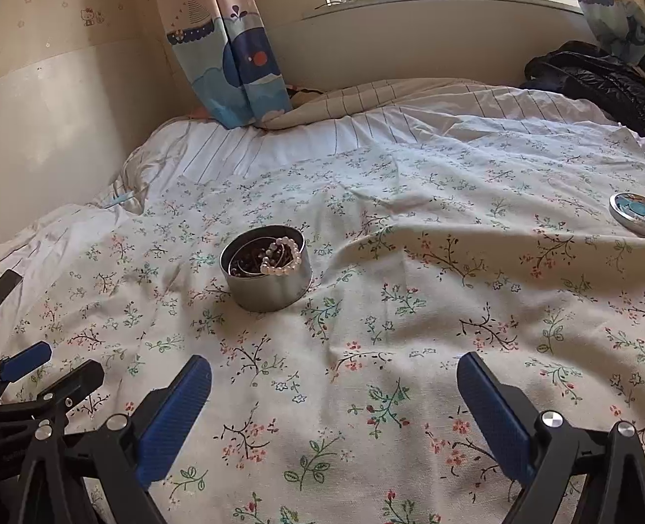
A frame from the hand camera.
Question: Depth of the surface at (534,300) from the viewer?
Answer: Looks like 21.6 centimeters.

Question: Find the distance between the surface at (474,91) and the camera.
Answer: Roughly 69.9 centimeters.

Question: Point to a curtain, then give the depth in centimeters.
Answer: (229,43), 82.7 centimeters

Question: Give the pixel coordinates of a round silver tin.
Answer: (267,284)

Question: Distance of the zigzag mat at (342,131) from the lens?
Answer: I can't see the zigzag mat here.

